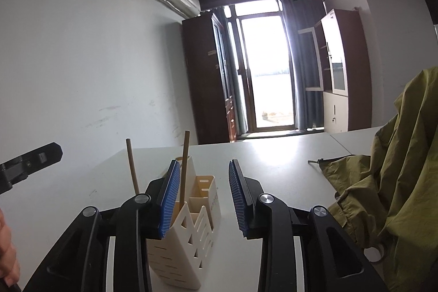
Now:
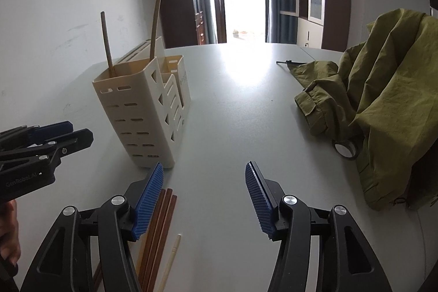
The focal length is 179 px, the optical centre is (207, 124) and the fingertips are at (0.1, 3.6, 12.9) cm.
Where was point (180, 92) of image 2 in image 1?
[210, 218]
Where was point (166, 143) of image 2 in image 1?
[194, 273]
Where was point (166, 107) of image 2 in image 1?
[195, 243]
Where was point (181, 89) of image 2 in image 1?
[211, 214]
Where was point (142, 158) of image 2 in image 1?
[169, 279]
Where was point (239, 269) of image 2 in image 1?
out of view
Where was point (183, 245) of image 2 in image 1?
out of view
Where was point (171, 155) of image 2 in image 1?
[198, 280]
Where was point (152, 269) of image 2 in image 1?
out of view
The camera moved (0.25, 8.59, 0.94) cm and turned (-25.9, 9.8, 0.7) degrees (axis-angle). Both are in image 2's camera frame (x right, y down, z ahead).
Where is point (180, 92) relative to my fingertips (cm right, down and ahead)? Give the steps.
In image 1: (210, 218)
Lens distortion: too large to triangulate
Estimated depth ~ 33.2 cm
Right of the camera ~ -5.2 cm
Down from the camera ~ -5.9 cm
Offset = (right, down, depth) - fingertips = (-5.2, -5.9, 33.2) - (0.1, 3.6, 12.9) = (-5.3, -9.5, 20.3) cm
Is that point where the fingertips would close? no
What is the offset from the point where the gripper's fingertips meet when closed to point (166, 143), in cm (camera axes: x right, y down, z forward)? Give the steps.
In image 1: (194, 273)
Lens distortion: too large to triangulate
Estimated depth ~ 24.7 cm
Right of the camera = (x - centre x) * depth / focal length = (166 - 207) * 24.7 / 179 = -5.7 cm
Down from the camera = (y - centre y) * depth / focal length = (143 - 124) * 24.7 / 179 = 2.6 cm
Offset = (right, down, depth) - fingertips = (-5.7, 2.6, 24.7) - (0.1, 3.6, 12.9) = (-5.8, -1.0, 11.8) cm
Is that point where the fingertips would close? no
